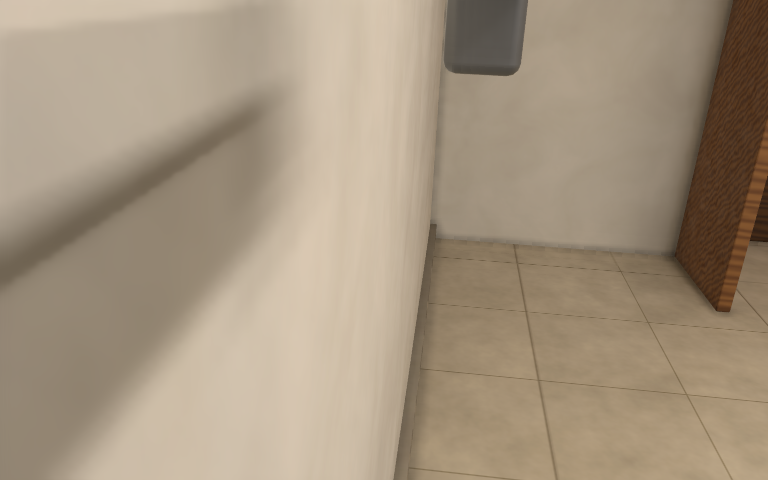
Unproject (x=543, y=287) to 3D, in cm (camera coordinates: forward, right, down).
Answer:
(290.3, 72.9, 21.7)

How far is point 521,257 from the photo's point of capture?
3210 millimetres

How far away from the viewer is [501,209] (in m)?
3.307

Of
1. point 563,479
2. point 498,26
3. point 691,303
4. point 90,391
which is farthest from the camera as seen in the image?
point 691,303

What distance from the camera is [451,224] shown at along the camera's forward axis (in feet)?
11.059

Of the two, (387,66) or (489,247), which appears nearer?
(387,66)

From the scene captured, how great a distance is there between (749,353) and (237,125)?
8.761 ft

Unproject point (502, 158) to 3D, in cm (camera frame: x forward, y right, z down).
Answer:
(320.5, 59.8, -41.2)

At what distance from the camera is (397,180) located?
3.459ft

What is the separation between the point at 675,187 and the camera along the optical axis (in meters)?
3.158

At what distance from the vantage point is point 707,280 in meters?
2.852

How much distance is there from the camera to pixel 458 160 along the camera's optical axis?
323.6 centimetres

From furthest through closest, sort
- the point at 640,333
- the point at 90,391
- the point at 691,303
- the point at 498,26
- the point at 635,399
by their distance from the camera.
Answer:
the point at 691,303, the point at 640,333, the point at 635,399, the point at 498,26, the point at 90,391

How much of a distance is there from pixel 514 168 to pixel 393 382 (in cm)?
207.5

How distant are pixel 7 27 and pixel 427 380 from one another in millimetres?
2154

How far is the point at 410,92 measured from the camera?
3.917ft

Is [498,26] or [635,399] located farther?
[635,399]

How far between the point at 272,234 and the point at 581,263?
3.036m

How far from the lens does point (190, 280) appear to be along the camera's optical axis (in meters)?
0.219

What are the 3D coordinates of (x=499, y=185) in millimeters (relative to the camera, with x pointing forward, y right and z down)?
(3260, 593, -280)

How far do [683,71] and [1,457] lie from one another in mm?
3288

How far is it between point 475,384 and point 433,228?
1.265 metres

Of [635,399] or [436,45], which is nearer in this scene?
[635,399]
